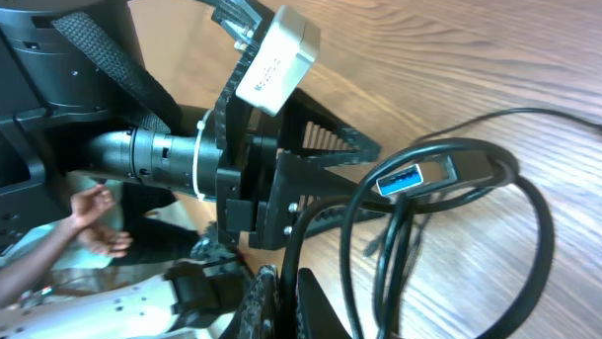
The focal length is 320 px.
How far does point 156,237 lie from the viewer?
1.160 metres

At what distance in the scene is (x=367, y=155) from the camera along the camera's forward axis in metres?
0.241

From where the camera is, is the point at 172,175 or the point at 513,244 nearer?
the point at 172,175

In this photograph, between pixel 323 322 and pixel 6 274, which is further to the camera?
pixel 6 274

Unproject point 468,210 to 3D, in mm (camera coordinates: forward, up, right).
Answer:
(378, -47, 196)

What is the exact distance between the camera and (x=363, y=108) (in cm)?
48.1

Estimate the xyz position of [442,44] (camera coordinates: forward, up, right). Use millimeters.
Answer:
(421, 164, 187)

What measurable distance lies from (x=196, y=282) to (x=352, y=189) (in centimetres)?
35.8

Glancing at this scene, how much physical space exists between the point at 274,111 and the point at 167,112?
6.4cm

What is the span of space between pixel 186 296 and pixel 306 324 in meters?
0.429

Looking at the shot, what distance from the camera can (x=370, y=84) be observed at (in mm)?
480

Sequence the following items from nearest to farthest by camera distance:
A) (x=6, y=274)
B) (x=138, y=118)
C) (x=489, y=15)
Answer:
(x=138, y=118) < (x=489, y=15) < (x=6, y=274)

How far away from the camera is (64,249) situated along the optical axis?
891 mm

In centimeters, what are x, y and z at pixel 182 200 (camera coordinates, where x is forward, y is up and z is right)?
(74.1, -7.1, -27.8)

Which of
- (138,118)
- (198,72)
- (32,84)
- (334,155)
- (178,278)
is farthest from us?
(198,72)

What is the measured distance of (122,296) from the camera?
39.8 centimetres

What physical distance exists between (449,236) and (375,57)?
0.895 feet

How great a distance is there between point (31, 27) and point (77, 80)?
0.026 meters

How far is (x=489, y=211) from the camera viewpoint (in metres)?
0.365

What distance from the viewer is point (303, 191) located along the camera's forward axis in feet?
0.564

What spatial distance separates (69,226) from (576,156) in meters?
1.084

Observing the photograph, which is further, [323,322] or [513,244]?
[513,244]

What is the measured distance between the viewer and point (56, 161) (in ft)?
0.595
